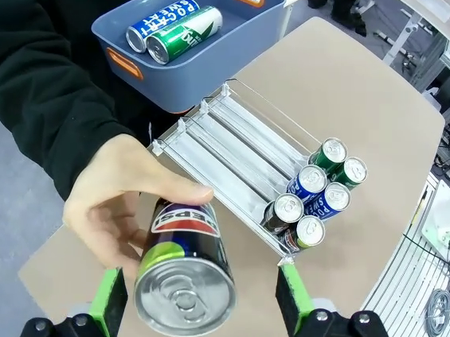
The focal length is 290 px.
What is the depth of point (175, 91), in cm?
35.4
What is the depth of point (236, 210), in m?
0.581
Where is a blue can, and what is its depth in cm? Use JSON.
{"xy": [309, 182], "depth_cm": 46.5}
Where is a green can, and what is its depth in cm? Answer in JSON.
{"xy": [174, 39], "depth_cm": 39.4}
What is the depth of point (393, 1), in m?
2.500
